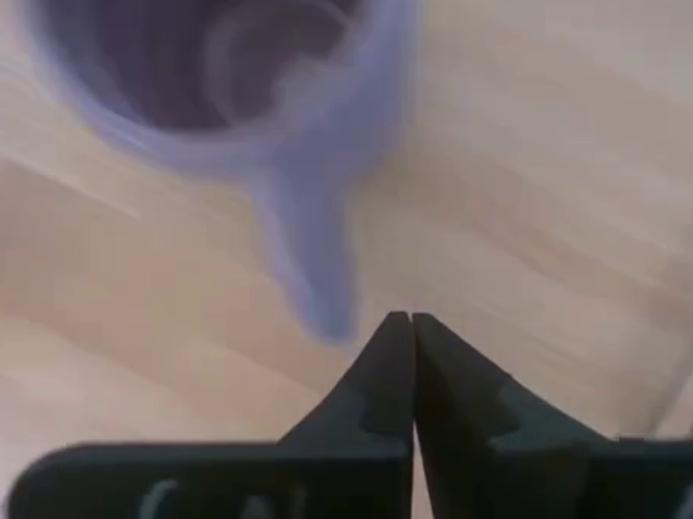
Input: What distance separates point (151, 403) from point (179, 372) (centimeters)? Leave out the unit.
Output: 3.4
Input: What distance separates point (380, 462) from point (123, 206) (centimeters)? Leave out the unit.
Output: 38.5
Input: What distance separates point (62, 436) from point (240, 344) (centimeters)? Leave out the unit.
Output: 16.2
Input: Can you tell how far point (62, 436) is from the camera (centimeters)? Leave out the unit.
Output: 39.9
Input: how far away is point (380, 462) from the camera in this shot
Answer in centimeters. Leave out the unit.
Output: 3.4
